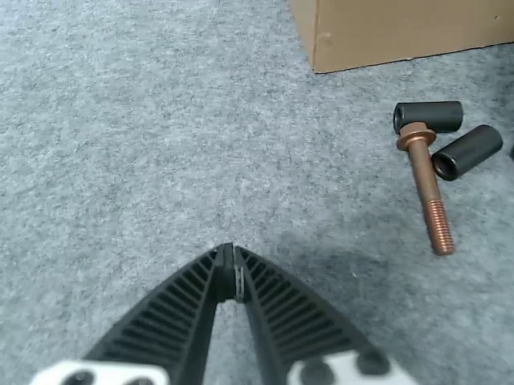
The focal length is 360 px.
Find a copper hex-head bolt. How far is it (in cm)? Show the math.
Location: (414, 139)
Edges: (413, 122), (434, 251)
Apparent size = sqrt((434 - 413)**2 + (251 - 122)**2) = 131 px
Physical size ~ 7.3 cm
Distance from the camera = focal length * physical size / apparent size = 360 * 7.3 / 131 = 20.1 cm
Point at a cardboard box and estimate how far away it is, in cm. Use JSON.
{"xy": [345, 34], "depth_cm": 22.8}
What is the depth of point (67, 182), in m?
0.223
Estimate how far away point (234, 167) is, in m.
0.219
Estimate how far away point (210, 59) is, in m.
0.271
